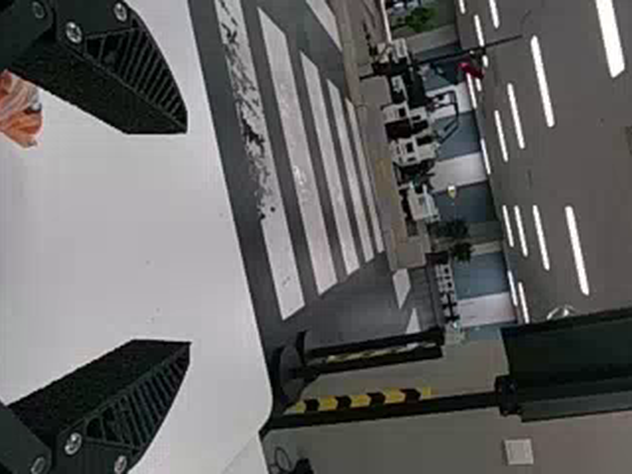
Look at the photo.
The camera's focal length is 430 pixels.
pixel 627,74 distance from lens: 3.361 meters
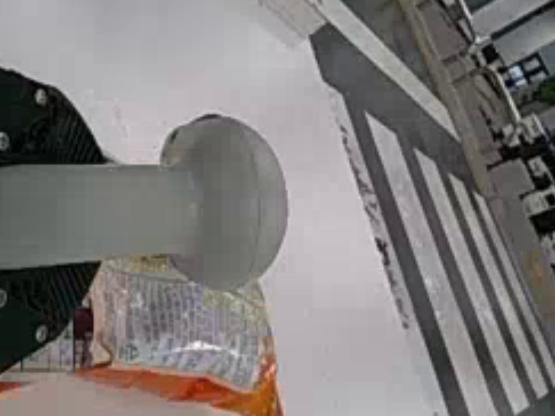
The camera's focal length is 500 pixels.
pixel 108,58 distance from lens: 0.422 meters
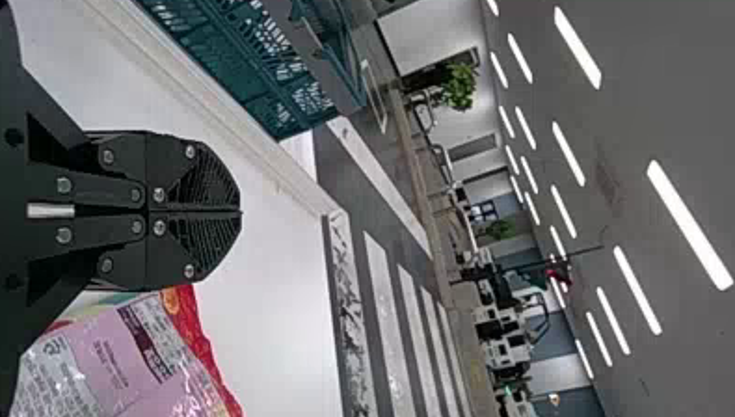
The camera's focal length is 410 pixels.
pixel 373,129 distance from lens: 5.593 meters
